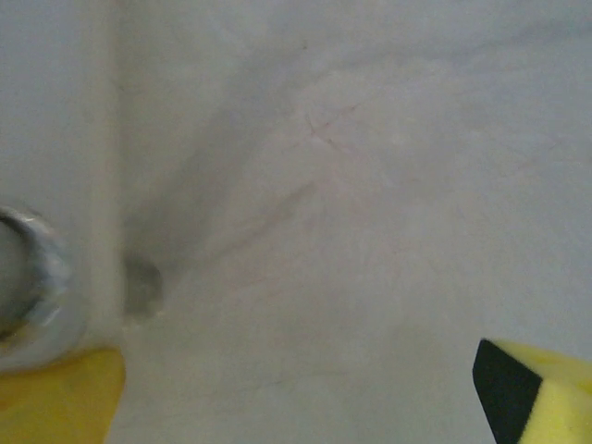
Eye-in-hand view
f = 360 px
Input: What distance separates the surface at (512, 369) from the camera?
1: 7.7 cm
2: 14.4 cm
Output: 1: 7.7 cm
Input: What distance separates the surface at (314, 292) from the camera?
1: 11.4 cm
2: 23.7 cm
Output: 1: 11.4 cm
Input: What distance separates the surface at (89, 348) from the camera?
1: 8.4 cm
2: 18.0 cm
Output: 1: 8.4 cm
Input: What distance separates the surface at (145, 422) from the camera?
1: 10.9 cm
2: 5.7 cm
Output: 1: 10.9 cm
